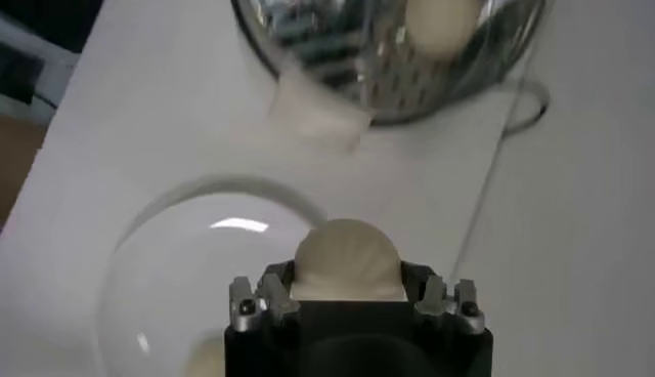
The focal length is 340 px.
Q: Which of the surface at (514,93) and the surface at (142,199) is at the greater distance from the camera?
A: The surface at (514,93).
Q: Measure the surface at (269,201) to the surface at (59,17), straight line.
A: 0.78 meters.
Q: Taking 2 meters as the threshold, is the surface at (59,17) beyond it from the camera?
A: No.
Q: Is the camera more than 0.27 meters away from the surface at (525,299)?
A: Yes.
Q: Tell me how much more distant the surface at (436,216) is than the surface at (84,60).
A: 0.12 meters.
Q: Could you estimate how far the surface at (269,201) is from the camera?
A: 0.47 meters.
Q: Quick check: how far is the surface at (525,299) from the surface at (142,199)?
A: 0.59 meters.
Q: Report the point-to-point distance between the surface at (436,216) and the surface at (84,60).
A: 0.53 meters.
